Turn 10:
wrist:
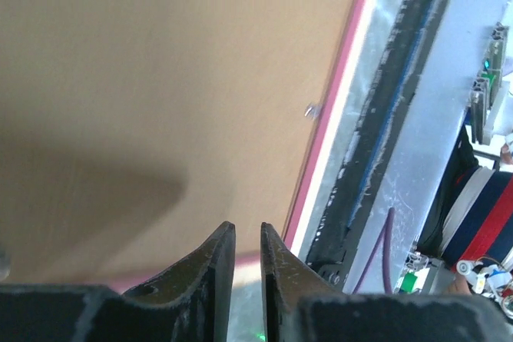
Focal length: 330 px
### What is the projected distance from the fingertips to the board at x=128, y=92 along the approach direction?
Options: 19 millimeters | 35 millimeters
35 millimeters

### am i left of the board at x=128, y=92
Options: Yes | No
No

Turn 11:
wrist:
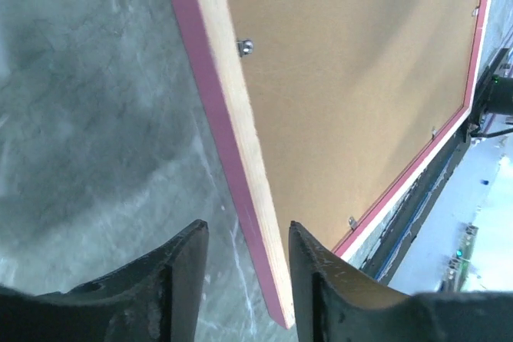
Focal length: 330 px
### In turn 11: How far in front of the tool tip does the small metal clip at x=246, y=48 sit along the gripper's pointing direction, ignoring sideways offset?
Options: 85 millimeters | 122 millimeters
85 millimeters

